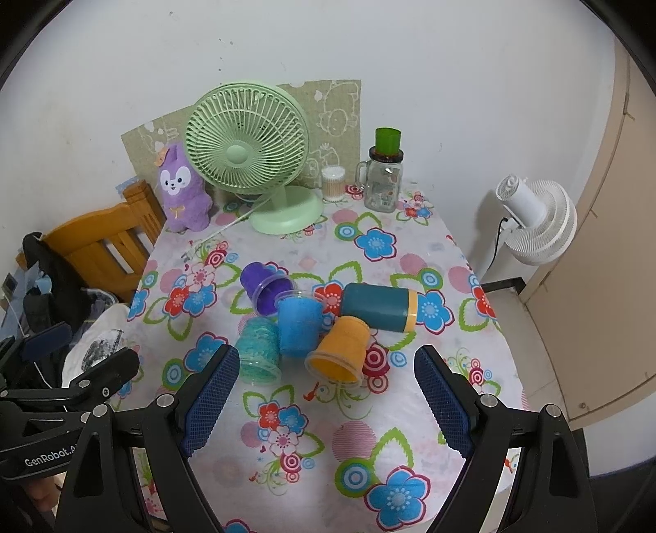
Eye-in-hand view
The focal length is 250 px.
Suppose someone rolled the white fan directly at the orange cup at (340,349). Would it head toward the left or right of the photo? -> left
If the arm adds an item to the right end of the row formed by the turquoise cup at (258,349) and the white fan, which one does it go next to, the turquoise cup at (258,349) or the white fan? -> the white fan
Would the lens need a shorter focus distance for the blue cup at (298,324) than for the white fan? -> yes
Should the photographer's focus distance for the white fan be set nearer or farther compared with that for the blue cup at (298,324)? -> farther
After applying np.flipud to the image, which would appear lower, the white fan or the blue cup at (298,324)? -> the white fan
